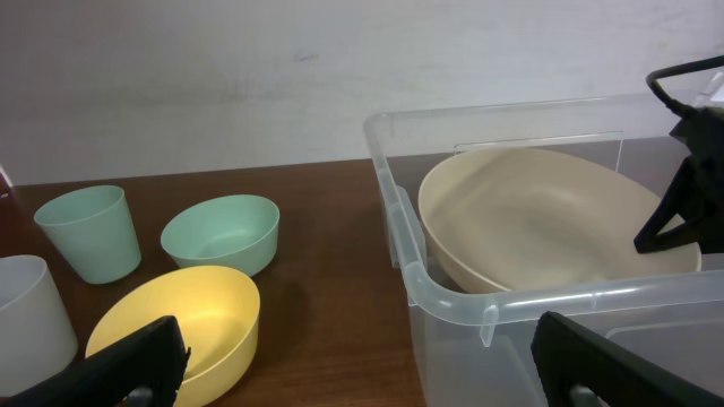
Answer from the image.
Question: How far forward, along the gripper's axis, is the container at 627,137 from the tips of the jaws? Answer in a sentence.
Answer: Moving straight along its axis, the tool tip reaches the level of the container at 627,137 after 12.8 inches.

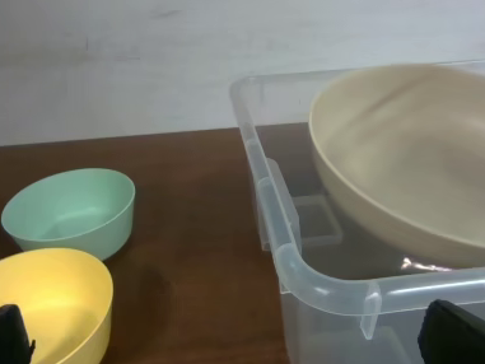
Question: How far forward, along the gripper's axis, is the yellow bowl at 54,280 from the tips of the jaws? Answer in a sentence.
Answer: Moving straight along its axis, the tool tip reaches the level of the yellow bowl at 54,280 after 7.1 inches.

